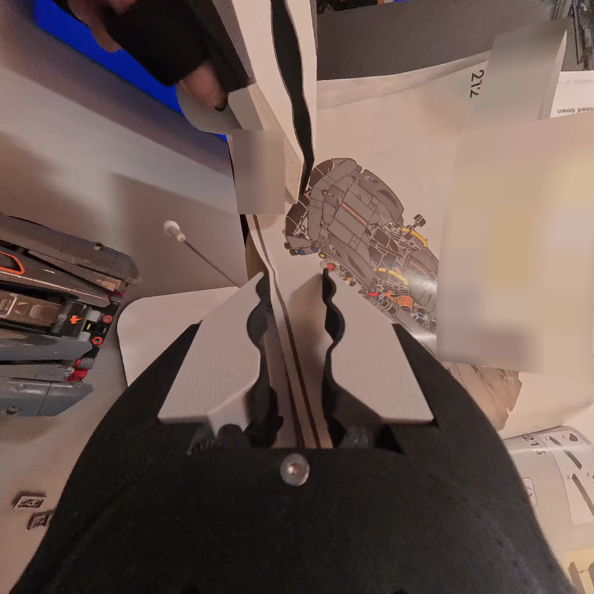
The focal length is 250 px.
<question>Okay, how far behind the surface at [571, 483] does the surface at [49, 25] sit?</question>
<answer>Roughly 5.8 centimeters.</answer>
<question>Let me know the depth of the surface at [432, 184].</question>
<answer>Roughly 16.3 centimeters.</answer>
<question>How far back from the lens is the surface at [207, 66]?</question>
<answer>Roughly 9.7 centimeters.</answer>
